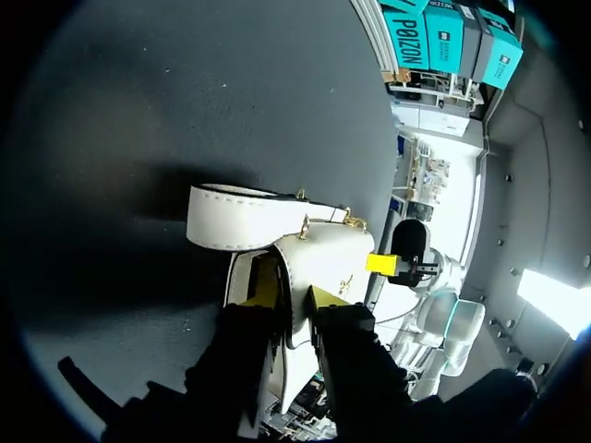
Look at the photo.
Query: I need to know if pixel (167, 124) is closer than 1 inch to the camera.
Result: No.
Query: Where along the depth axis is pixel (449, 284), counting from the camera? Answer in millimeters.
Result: 325
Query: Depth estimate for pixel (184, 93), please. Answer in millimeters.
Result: 62
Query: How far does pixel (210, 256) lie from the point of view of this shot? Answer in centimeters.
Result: 9.8
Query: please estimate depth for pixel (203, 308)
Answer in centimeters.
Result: 9.9
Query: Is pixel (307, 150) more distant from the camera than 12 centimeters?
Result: Yes.
